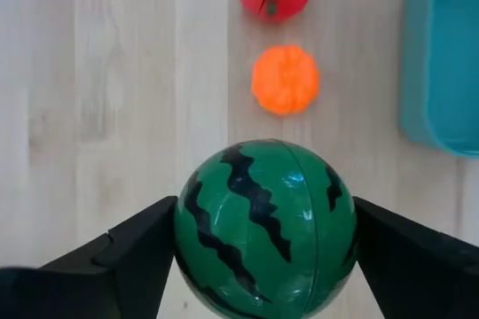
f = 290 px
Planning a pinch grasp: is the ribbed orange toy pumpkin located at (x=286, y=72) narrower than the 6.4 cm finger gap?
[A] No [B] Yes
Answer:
B
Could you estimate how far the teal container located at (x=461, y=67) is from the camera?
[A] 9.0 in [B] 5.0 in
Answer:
A
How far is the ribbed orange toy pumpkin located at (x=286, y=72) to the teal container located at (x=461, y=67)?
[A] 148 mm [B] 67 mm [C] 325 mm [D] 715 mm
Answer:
A
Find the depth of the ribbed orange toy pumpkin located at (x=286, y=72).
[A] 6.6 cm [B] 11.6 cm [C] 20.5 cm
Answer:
C
